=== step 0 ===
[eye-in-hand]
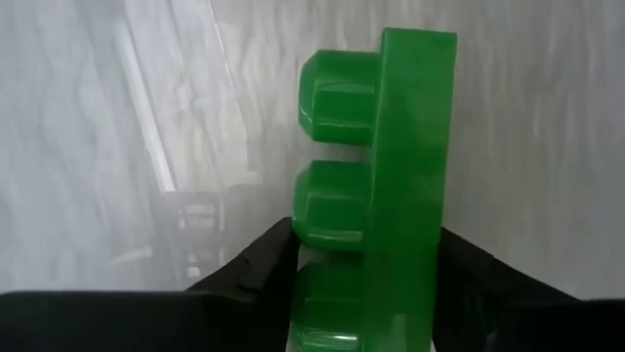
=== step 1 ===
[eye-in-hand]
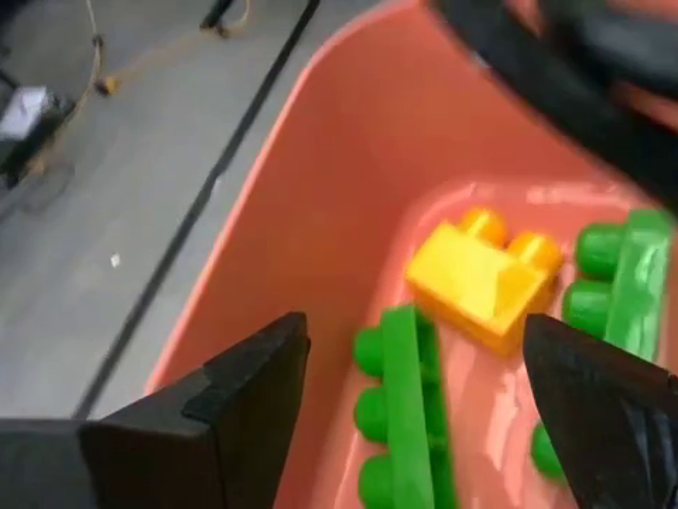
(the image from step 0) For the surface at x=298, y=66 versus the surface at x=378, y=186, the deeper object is the surface at x=298, y=66.
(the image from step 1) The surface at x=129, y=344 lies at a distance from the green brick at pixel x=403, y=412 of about 166 centimeters.
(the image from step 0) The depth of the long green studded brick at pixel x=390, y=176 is 8 centimeters.
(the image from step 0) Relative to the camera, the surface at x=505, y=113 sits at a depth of 12 centimeters.
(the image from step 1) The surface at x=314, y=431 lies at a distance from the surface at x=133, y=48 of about 317 centimeters.
